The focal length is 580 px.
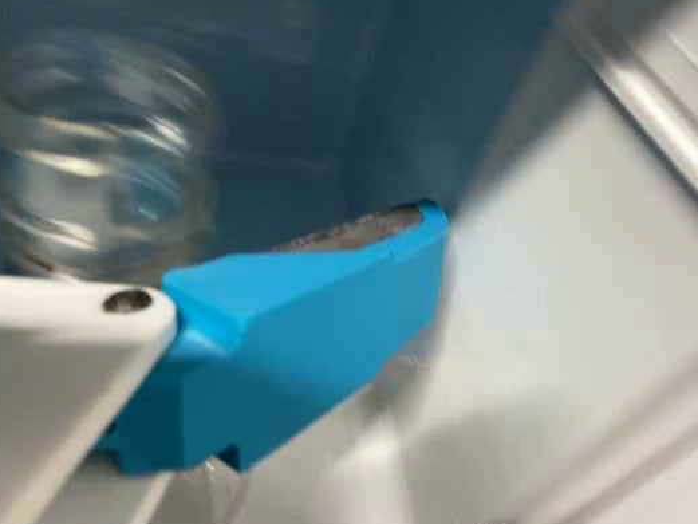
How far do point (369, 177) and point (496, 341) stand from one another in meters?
0.115

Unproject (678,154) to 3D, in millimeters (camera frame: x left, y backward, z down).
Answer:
(-62, -107, -20)

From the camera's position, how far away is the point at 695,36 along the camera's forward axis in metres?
0.106

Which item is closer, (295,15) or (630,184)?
(630,184)

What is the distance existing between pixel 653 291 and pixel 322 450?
0.461 feet

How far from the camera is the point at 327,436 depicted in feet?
0.733

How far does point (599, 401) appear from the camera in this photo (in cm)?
13.0

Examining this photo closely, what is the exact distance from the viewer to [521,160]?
15.4cm

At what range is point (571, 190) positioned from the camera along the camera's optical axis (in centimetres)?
13.6

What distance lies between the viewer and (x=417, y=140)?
21.3 cm

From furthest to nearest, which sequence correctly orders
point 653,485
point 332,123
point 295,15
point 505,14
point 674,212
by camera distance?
point 332,123 > point 295,15 > point 505,14 > point 653,485 > point 674,212

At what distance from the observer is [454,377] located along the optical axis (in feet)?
0.600

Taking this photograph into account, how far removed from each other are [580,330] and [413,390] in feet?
0.284

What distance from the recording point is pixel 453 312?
0.185m

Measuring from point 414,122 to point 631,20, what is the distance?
0.334 feet

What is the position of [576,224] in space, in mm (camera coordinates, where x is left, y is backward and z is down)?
(-53, -134, -9)

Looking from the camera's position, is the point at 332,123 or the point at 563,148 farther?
the point at 332,123

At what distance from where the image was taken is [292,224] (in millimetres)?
263

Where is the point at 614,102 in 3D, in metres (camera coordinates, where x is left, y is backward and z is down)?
(-0.058, -0.125, -0.035)

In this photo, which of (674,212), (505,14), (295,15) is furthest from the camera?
(295,15)

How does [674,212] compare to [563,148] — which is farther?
[563,148]

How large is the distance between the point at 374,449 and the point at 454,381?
57 mm
